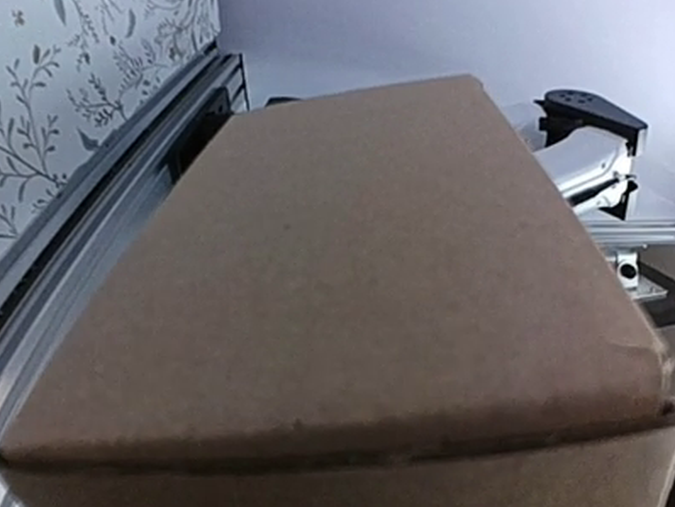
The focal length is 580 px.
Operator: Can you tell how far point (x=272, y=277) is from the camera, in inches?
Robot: 2.5 in
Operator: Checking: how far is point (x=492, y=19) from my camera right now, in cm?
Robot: 66.7 cm
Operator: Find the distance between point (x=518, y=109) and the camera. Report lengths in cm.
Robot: 52.6 cm
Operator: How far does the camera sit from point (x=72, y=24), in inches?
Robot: 12.7 in
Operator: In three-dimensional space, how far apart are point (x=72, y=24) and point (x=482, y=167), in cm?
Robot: 33.4 cm
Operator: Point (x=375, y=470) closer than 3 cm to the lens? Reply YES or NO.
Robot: NO
